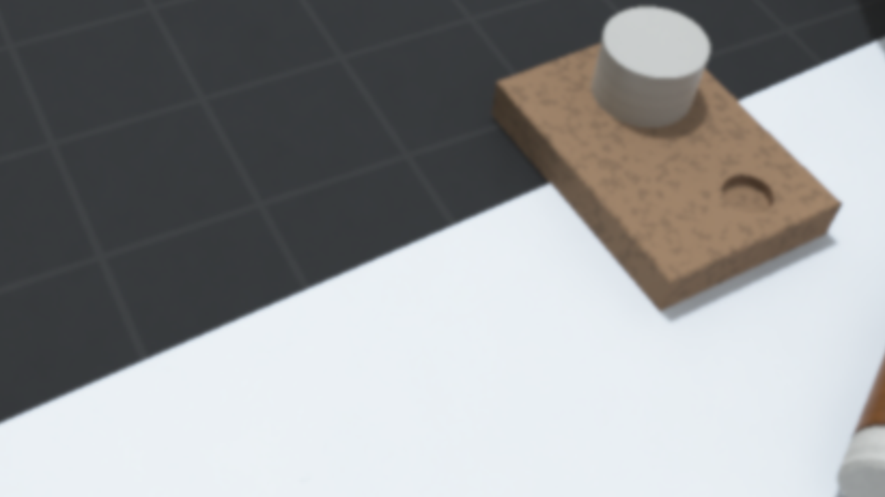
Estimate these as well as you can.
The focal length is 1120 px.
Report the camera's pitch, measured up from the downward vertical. ~39 degrees
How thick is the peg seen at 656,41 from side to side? ~23 mm
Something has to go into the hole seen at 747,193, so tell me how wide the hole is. ~11 mm
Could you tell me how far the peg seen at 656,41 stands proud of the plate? ~14 mm
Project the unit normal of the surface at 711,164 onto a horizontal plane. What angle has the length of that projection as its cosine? ~90 degrees
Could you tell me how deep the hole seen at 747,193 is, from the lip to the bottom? ~3 mm
